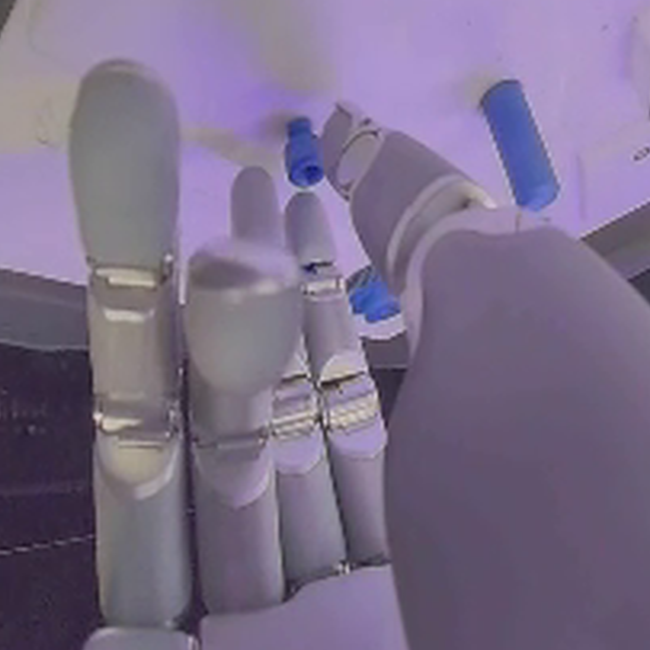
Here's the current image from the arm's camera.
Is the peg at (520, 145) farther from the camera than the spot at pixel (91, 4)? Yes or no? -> yes
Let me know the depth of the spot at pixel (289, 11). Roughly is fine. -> 11 cm
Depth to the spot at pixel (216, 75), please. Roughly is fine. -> 13 cm
